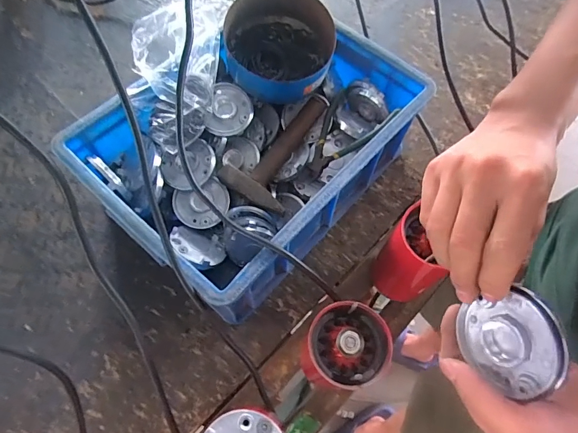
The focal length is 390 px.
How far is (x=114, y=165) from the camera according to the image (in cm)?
52.6

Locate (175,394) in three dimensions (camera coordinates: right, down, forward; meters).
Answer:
(-0.141, 0.222, 0.483)

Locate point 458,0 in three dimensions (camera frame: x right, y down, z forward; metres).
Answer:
(0.353, -0.450, 0.808)

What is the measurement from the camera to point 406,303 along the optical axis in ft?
1.752

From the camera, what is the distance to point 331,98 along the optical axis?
1.910 feet

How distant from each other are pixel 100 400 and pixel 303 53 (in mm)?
533

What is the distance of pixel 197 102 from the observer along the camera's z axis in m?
0.492

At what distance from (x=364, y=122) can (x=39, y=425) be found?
23.21 inches

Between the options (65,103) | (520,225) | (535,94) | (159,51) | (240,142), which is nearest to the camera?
(520,225)

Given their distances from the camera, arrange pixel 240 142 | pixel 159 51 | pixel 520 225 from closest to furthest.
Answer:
pixel 520 225
pixel 159 51
pixel 240 142

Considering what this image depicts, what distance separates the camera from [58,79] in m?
0.682

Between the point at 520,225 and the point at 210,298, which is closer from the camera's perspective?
the point at 520,225

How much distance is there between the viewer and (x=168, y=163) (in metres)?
0.527

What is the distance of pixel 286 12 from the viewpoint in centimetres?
56.1

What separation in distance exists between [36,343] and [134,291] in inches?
5.45

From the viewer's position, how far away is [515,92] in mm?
303

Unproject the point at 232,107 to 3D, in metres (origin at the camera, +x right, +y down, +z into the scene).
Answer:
(-0.079, -0.153, 0.546)

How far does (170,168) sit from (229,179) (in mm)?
87

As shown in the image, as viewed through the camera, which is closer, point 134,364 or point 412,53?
point 134,364

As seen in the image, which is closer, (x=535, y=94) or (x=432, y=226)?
(x=432, y=226)

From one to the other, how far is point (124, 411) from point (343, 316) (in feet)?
0.993

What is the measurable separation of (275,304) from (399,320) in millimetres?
170

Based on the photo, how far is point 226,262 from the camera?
1.730 feet
